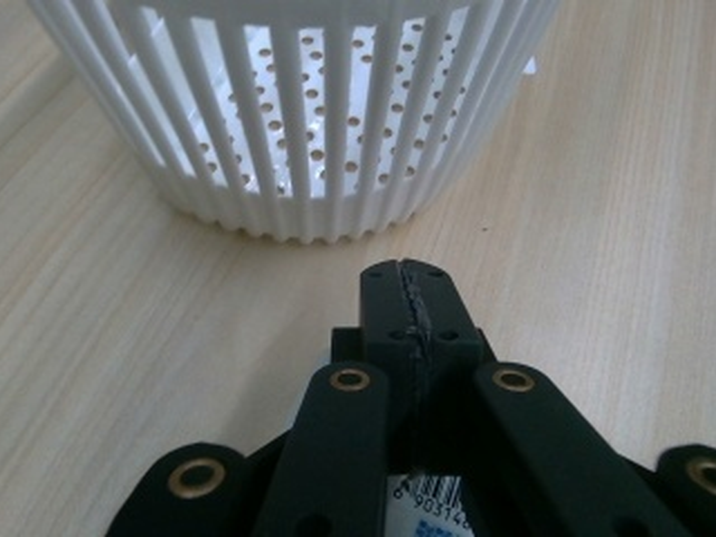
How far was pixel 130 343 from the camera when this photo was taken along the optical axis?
13.5 cm

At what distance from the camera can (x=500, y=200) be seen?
16.2cm

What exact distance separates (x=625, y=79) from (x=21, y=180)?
22.0cm

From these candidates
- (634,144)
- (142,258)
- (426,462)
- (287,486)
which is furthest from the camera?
(634,144)

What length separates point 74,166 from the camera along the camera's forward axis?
158mm

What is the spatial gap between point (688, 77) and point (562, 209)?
0.089m

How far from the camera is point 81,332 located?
13.6cm

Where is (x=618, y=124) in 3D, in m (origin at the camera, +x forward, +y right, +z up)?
(0.178, 0.096, 0.053)

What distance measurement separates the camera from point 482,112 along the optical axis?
0.118 m

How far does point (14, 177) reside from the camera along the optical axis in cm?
15.5

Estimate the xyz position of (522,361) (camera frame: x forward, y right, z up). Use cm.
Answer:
(13.9, 4.7, -2.7)

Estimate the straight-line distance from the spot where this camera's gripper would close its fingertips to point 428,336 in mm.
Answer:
33

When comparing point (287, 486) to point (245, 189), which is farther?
point (245, 189)

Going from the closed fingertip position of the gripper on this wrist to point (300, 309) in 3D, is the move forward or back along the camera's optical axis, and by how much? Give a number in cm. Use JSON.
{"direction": "forward", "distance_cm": 2.9}

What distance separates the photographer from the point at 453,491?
0.098 meters

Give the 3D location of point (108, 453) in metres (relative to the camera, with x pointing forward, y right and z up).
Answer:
(0.123, -0.064, -0.047)

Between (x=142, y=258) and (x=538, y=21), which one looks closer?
(x=538, y=21)

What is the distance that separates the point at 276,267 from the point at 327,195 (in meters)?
0.037

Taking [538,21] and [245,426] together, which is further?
[245,426]

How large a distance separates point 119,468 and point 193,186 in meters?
0.074

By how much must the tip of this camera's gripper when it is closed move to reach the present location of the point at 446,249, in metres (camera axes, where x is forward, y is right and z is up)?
(0.040, 0.018, 0.014)

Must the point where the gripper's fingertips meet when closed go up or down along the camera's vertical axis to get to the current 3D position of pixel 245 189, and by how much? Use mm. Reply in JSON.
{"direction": "up", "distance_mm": 27}

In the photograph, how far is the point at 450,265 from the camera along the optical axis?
151 millimetres

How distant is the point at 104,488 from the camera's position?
12.0 cm

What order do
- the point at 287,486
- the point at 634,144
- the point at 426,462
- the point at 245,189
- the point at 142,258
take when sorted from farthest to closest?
the point at 634,144 → the point at 142,258 → the point at 245,189 → the point at 426,462 → the point at 287,486

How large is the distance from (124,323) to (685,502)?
0.437 ft

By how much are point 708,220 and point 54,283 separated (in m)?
0.209
